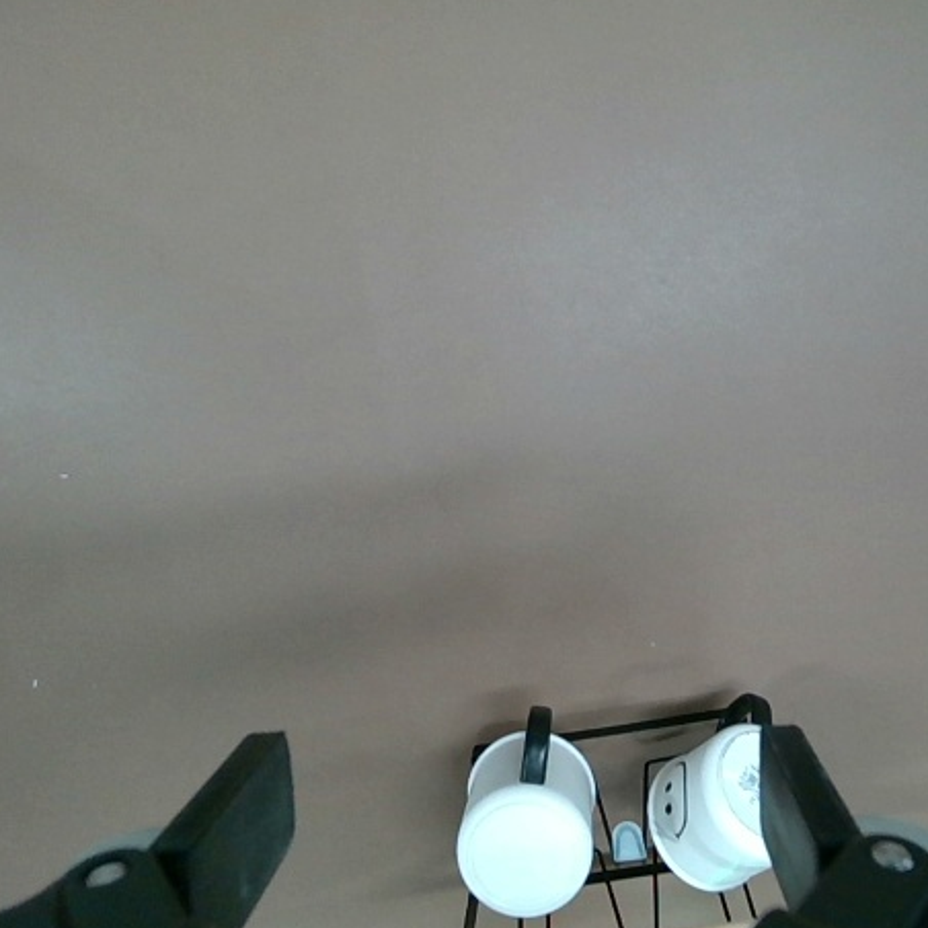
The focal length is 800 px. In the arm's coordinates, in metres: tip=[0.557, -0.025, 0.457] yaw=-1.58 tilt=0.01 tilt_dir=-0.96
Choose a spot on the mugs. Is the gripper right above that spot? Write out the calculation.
Mugs: pixel (526, 842)
Spot straight below the gripper: (554, 465)
Offset right in the picture ≈ -0.020 m
Offset up in the picture ≈ -0.219 m
Picture right, in the arm's axes = (cos(yaw), sin(yaw)) = (cos(-1.58), sin(-1.58)) = (-0.009, -1.000)
Picture up, in the arm's axes = (-sin(yaw), cos(yaw)) = (1.000, -0.009)
Move = offset right × picture right + offset up × picture up = -0.020 × (-0.009, -1.000) + (-0.219) × (1.000, -0.009) = (-0.219, 0.022) m
New position = tip + move = (0.557, -0.025) + (-0.219, 0.022) = (0.338, -0.003) m
Distance to move = √((-0.219)² + 0.022²) = 0.220 m
Lined up (within 0.02 m)? 0.220 ≥ 0.02, so no
